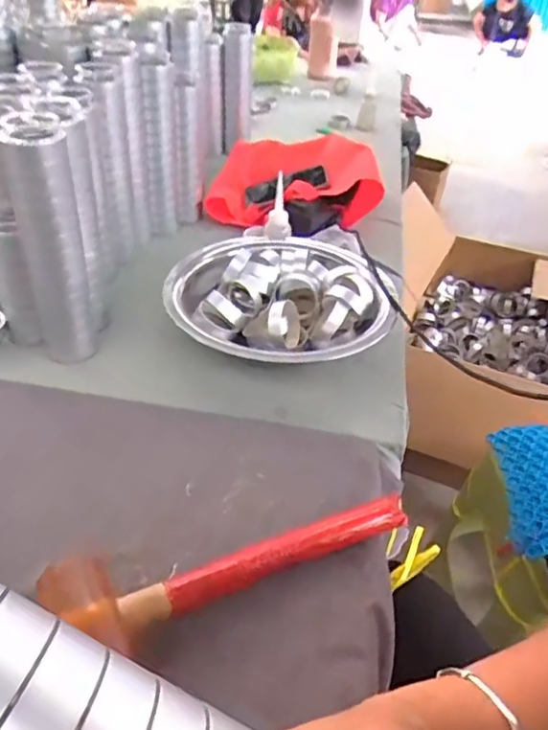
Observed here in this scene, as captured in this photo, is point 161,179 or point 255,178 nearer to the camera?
point 161,179

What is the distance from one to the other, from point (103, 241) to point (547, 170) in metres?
2.34

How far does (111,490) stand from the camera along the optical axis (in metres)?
0.57

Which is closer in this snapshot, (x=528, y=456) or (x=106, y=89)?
(x=106, y=89)

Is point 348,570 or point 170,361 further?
point 170,361

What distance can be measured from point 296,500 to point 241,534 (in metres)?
0.07

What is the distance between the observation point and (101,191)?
0.76 metres

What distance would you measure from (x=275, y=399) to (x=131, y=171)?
1.336ft

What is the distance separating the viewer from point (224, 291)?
0.80 meters

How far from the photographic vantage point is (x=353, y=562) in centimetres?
51.4

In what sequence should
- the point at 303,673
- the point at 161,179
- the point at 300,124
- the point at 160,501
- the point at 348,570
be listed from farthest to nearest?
the point at 300,124
the point at 161,179
the point at 160,501
the point at 348,570
the point at 303,673

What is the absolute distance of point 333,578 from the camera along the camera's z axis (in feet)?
1.64

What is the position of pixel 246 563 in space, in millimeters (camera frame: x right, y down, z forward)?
(-23, 165, 469)

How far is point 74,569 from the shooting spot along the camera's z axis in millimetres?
454

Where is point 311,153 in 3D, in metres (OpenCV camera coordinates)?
(0.073, -0.408, 1.094)

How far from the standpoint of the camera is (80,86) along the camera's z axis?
701mm

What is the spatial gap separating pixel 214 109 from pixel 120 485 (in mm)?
847

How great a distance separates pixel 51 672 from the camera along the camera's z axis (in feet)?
0.59

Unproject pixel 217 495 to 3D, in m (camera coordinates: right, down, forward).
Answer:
(-0.057, 0.132, 0.571)

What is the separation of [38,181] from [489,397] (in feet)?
3.86

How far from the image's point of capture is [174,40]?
0.88 metres

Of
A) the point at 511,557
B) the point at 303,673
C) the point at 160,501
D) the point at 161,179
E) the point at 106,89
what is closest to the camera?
the point at 303,673

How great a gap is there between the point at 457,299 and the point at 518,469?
0.81m
